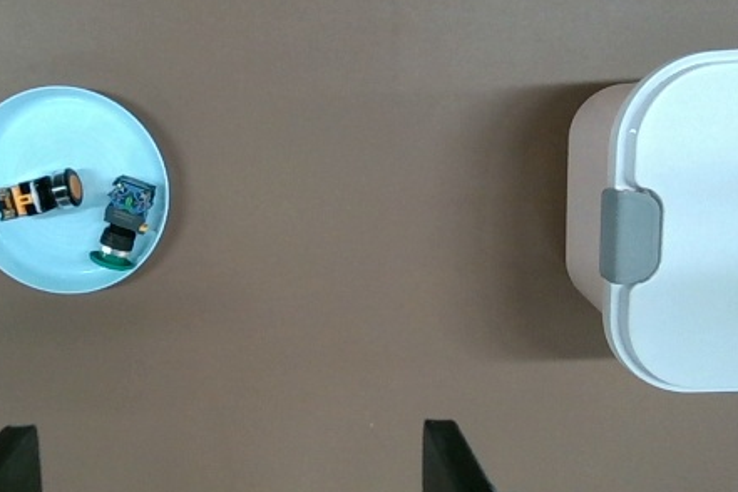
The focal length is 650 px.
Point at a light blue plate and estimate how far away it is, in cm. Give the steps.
Location: (56, 263)
Edges: (64, 86), (64, 293)
Span in the image = 293 - 86 = 207 px
Actual span ≈ 18.5 cm
Distance = focal length × actual span / span in the image = 650 × 18.5 / 207 = 58.1 cm
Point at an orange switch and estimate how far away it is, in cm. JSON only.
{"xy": [39, 196], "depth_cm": 55.1}
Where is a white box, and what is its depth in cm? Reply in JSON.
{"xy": [723, 216], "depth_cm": 42.4}
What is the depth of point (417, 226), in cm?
58.6
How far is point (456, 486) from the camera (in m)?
0.120
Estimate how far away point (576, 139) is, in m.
0.531
